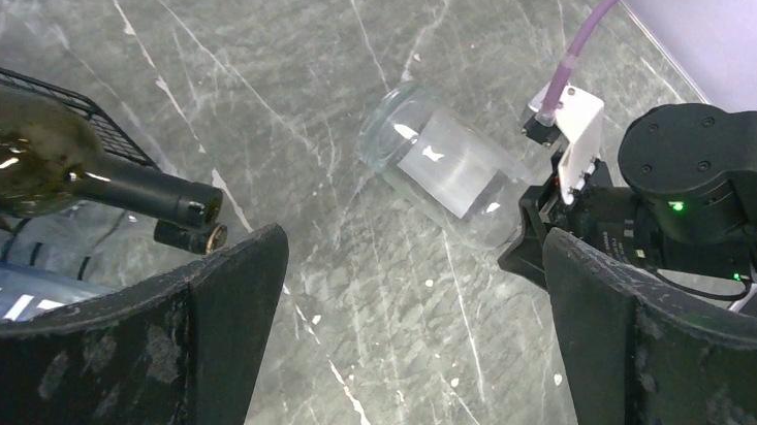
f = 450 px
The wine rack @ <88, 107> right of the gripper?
no
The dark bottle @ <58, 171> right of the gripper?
no
